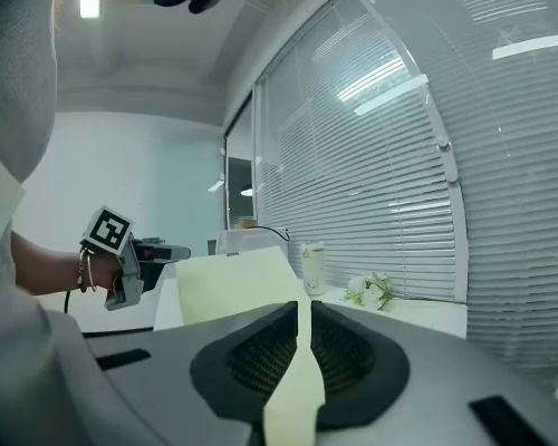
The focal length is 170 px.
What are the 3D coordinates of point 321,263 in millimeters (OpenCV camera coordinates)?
(144, 141, 553)

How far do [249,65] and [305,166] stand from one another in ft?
5.266

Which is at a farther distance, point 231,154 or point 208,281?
point 231,154

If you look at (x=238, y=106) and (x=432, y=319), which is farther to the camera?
(x=238, y=106)

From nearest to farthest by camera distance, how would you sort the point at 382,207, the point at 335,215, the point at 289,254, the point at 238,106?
the point at 382,207 → the point at 335,215 → the point at 289,254 → the point at 238,106

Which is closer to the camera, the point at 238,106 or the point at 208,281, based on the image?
the point at 208,281

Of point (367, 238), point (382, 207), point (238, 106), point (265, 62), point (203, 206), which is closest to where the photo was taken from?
point (382, 207)

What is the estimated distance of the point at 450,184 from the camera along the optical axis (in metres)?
0.286

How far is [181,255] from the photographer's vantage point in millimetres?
323

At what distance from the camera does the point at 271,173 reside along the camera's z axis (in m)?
1.070

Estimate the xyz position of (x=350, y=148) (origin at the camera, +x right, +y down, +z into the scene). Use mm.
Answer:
(271, -287, 571)

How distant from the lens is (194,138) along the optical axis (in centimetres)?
186.7

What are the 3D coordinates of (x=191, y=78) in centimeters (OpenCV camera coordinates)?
(-136.5, -206.9, 188.9)

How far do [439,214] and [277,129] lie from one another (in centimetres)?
101.0

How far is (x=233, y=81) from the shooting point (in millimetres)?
1800

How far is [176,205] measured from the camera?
170.8 centimetres

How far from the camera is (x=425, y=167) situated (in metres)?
0.351

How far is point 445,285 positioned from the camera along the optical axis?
309mm

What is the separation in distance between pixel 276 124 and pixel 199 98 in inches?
70.13

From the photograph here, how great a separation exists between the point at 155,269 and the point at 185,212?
1649 mm

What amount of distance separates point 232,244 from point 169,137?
6.096ft

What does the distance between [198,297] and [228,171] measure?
191.2 cm

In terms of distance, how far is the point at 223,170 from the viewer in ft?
6.642
